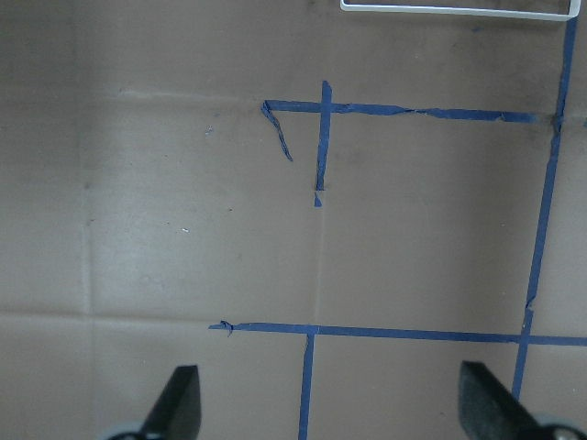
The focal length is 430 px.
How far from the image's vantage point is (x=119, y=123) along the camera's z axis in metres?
0.43

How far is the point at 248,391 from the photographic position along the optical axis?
0.49m

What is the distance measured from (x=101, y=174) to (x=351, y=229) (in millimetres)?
269

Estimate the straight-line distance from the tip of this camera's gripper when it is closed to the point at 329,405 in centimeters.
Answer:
36.8

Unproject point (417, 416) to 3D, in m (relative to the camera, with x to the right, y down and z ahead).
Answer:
(0.142, 0.228, 0.494)

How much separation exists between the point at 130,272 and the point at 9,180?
157 millimetres

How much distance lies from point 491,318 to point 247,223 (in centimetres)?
28.9

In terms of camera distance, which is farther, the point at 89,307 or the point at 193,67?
the point at 89,307

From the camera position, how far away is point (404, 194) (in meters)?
0.45

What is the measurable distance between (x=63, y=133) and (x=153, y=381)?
0.948ft

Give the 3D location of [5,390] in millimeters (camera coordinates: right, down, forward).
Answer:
(-335, 197, 490)

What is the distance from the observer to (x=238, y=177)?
446 millimetres

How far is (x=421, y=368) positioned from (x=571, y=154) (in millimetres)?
280

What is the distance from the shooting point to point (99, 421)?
49.7cm

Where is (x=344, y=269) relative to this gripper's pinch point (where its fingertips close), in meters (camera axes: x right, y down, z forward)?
(0.041, -0.004, 0.303)

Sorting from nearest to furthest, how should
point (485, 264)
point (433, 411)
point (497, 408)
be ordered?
point (497, 408) < point (485, 264) < point (433, 411)

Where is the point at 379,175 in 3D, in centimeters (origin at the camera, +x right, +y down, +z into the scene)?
(8.7, -4.6, 44.5)

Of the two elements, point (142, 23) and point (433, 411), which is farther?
point (433, 411)

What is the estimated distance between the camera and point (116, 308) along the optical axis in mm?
471

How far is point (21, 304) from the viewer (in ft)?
1.54

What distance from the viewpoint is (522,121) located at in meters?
0.43

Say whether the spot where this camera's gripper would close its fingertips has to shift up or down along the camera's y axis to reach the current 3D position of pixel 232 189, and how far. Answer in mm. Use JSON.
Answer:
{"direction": "up", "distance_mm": 90}

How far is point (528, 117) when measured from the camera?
435 mm

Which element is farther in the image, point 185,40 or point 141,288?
point 141,288

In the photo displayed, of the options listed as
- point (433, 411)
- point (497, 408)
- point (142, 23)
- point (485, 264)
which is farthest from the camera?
point (433, 411)

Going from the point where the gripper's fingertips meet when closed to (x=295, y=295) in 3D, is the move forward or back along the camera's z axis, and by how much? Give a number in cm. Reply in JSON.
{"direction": "forward", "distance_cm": 30.8}

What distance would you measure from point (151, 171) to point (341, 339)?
0.902ft
